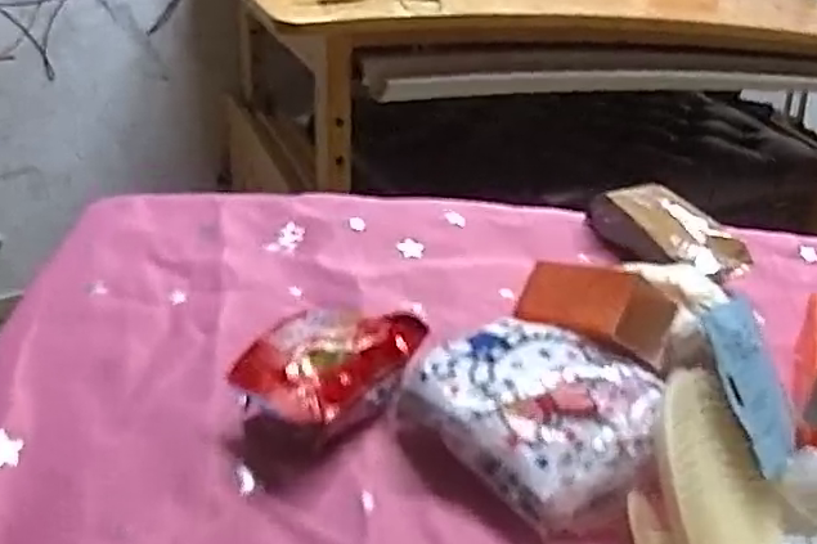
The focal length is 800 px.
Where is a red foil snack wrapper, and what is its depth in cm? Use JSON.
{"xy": [328, 365], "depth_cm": 24.0}
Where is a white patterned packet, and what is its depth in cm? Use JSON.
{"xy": [534, 417], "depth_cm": 22.3}
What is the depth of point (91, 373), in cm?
27.1
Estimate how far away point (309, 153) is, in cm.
110.2
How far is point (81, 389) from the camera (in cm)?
26.4
